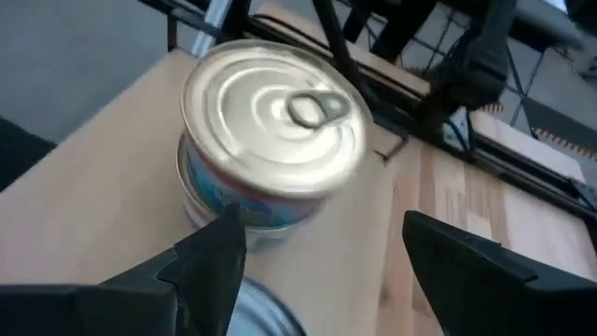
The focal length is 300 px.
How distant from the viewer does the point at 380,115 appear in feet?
1.72

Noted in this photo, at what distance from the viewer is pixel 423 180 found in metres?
0.49

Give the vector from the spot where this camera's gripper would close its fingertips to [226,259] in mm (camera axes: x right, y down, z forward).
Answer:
(-31, 5, -29)

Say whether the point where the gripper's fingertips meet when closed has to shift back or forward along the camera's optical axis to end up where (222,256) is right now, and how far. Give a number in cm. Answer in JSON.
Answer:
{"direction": "back", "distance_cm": 3.2}

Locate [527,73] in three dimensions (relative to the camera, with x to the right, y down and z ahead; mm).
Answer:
(2202, -950, 2980)

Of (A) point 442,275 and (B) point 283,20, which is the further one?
(B) point 283,20

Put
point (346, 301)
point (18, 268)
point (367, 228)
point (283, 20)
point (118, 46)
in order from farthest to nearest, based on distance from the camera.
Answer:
1. point (118, 46)
2. point (283, 20)
3. point (367, 228)
4. point (346, 301)
5. point (18, 268)

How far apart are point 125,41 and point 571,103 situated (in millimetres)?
3735

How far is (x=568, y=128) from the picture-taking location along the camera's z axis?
264.5cm

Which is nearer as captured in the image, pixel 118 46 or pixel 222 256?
pixel 222 256

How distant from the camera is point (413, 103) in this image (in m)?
0.56

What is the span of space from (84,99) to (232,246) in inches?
55.83

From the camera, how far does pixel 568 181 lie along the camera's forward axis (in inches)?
23.40

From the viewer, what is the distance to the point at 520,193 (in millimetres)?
556

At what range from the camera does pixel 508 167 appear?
1.854 feet

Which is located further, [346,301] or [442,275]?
[346,301]

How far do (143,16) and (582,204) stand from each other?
1848mm

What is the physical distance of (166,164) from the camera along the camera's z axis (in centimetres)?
35.2

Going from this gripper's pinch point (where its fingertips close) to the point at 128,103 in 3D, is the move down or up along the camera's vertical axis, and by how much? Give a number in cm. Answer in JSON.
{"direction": "up", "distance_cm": 10.2}

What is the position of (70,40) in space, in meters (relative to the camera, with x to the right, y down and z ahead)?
(-1.007, -0.557, 1.305)

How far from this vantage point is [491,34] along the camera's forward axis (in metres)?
0.44

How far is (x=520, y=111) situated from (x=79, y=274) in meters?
3.05

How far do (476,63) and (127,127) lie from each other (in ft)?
1.53

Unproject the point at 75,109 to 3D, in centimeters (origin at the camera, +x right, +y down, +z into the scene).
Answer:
(-87.0, -22.9, 115.1)

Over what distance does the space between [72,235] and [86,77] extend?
1246 mm

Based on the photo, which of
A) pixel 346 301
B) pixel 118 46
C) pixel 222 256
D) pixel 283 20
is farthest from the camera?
pixel 118 46

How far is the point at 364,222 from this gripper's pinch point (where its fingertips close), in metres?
0.31
